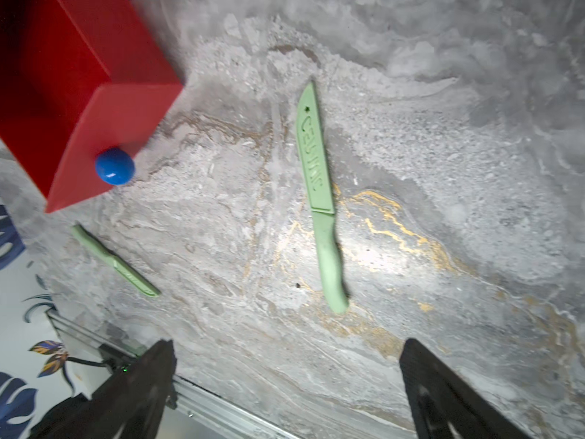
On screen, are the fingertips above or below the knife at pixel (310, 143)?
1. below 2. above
1
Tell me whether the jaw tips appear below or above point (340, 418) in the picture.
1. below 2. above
2
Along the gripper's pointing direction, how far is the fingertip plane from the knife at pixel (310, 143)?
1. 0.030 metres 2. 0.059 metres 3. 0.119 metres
3
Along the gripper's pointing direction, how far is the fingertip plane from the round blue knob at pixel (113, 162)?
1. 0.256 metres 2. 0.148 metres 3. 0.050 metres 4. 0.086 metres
2
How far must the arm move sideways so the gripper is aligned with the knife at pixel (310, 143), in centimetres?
right: 1.4 centimetres
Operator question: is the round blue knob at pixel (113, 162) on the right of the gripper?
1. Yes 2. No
2
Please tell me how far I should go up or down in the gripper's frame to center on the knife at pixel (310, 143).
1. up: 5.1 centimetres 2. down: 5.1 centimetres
1
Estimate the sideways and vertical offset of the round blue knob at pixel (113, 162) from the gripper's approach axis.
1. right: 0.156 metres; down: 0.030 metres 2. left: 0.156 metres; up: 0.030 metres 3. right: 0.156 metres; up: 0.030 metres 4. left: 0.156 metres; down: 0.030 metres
2
